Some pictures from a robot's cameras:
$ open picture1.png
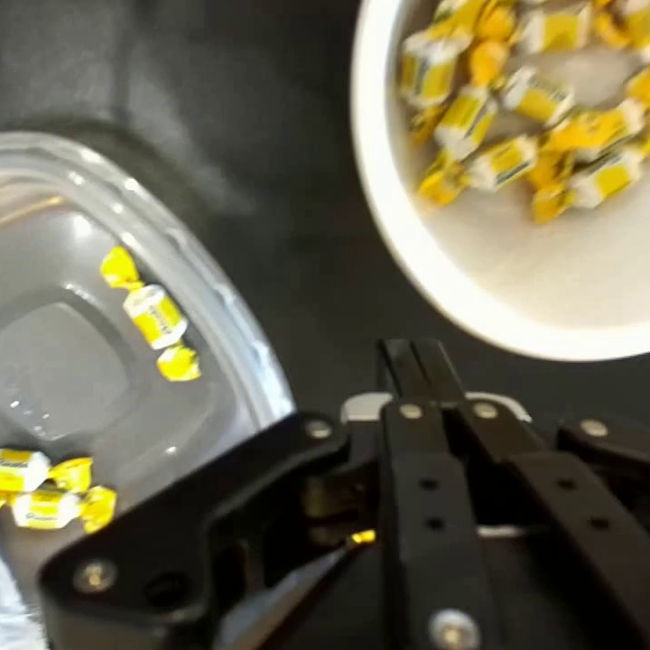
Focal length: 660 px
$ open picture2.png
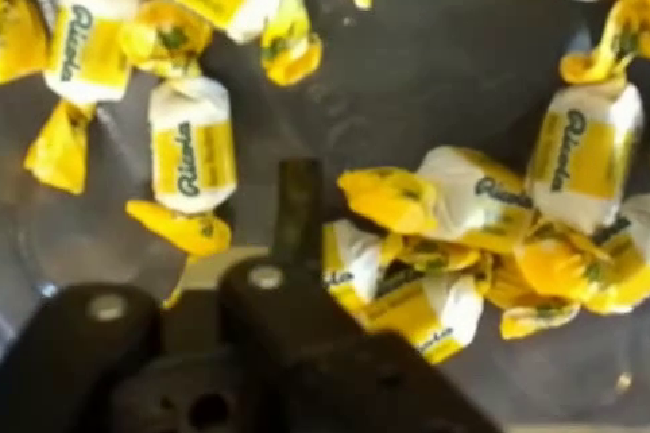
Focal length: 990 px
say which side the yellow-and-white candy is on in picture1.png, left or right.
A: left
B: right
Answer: B
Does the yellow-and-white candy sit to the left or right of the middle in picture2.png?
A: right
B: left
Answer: B
